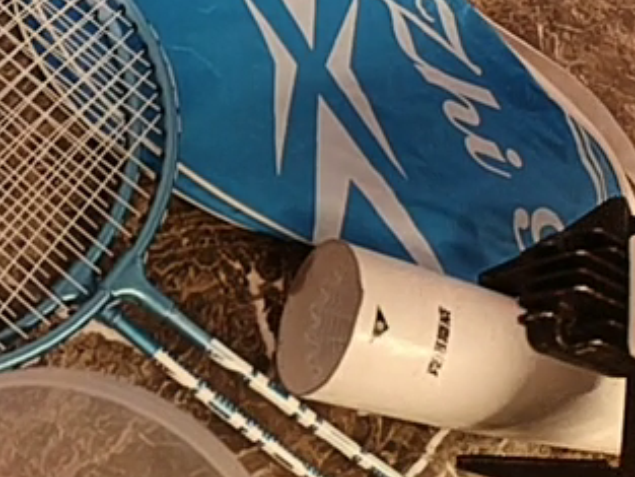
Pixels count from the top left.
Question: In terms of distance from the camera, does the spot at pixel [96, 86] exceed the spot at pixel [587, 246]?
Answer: Yes

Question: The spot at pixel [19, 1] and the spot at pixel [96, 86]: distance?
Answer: My estimate is 5.3 centimetres.

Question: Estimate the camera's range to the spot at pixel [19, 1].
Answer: Maybe 26.9 centimetres.

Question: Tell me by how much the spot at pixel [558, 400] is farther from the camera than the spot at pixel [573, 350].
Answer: It's 10.2 centimetres farther away.

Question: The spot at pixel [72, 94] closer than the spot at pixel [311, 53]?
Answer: Yes

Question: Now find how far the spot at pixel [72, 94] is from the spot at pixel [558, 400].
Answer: Straight line: 24.6 centimetres.

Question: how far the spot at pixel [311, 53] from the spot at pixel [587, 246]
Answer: Roughly 19.4 centimetres in a straight line.

